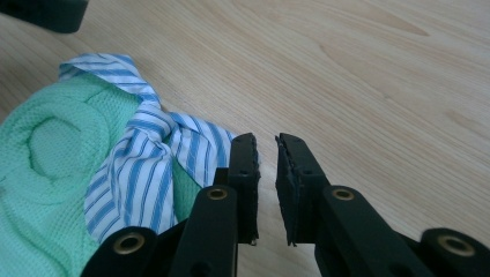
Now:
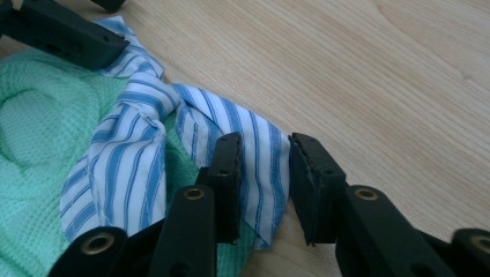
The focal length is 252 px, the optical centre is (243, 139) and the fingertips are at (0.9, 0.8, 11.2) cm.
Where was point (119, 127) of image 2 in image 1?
[133, 146]
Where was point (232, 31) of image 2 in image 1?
[209, 70]
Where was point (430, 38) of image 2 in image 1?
[359, 69]
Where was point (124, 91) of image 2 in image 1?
[133, 119]
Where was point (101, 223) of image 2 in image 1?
[120, 215]
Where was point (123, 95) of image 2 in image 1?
[132, 121]
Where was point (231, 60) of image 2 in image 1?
[208, 92]
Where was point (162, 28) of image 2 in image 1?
[155, 70]
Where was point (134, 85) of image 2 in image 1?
[141, 115]
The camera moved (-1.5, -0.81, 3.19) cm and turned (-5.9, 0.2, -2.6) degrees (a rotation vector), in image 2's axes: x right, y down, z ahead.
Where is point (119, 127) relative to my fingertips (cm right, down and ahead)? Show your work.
Same point in image 1: (133, 146)
Lens distortion: too large to triangulate
Depth by eye ≈ 9.7 cm
Right of the camera = (x - centre x) × depth / focal length = (119 - 243) × 9.7 / 252 = -4.8 cm
Down from the camera = (y - centre y) × depth / focal length = (127 - 139) × 9.7 / 252 = -0.5 cm
Offset = (right, down, depth) - fingertips = (-4.8, -0.5, 9.7) - (0.9, 0.8, 11.2) = (-5.7, -1.3, -1.5) cm
Between the fingers? no
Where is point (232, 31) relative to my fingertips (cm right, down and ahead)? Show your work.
Same point in image 1: (209, 70)
Lens distortion: small
Without the rotation = (209, 70) rotated by (5.9, -0.2, 2.6) degrees = (211, 40)
Disparity in x = 211 - 232 = -21 px
Pixels from centre = 211 - 243 = -32 px
Depth = (focal length × move right - pixels from centre × move ahead) / disparity = (252 × (-1.5) - (-32) × 3.19) / (-21) = (-378 - (-102.08)) / (-21) = -275.92 / (-21) = 13.1 cm
Right of the camera = (x - centre x) × depth / focal length = (232 - 243) × 13.1 / 252 = -0.6 cm
Down from the camera = (y - centre y) × depth / focal length = (31 - 139) × 13.1 / 252 = -5.6 cm
Offset = (right, down, depth) - fingertips = (-0.6, -5.6, 13.1) - (0.9, 0.8, 11.2) = (-1.5, -6.4, 1.9) cm
Between the fingers? no
